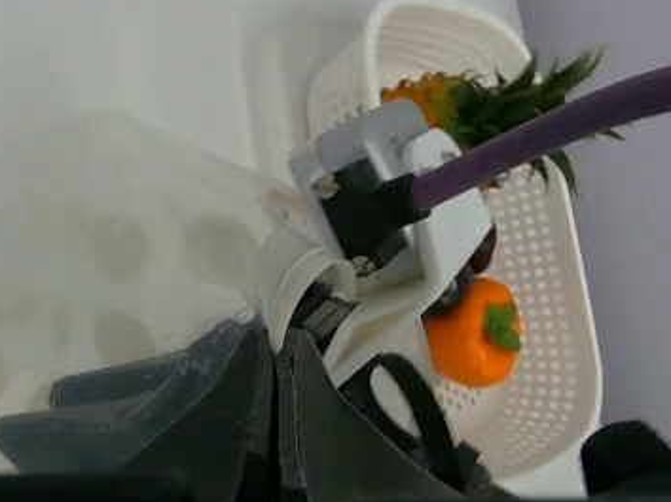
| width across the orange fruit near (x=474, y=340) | 2.9 in |
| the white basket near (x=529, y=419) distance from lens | 24.1 in |
